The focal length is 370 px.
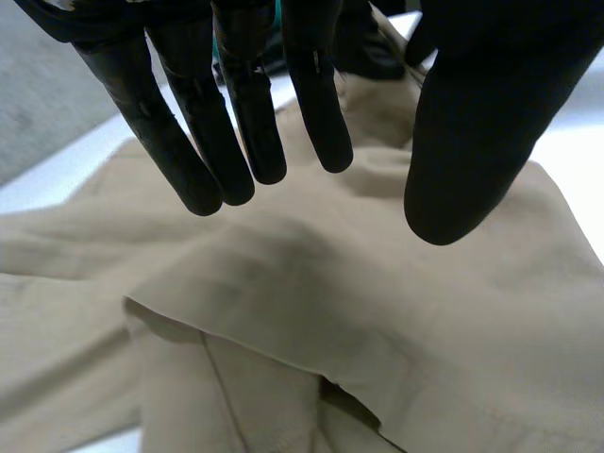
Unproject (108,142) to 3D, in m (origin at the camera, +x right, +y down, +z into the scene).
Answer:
(-0.339, -0.153, 0.641)

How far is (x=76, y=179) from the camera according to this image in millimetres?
552

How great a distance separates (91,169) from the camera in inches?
22.23

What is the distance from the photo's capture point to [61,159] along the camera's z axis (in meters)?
0.647

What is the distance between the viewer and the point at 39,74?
65.4 centimetres

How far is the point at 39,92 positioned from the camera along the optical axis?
657 millimetres

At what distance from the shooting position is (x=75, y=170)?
0.583 m

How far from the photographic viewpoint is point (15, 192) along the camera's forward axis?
58.3cm

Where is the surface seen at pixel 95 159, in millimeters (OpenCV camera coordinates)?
(-333, -112, 592)

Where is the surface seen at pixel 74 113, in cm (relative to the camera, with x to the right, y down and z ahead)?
(-44.2, -22.4, 71.0)

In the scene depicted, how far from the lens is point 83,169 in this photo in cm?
57.5

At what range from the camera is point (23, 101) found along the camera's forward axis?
637 millimetres
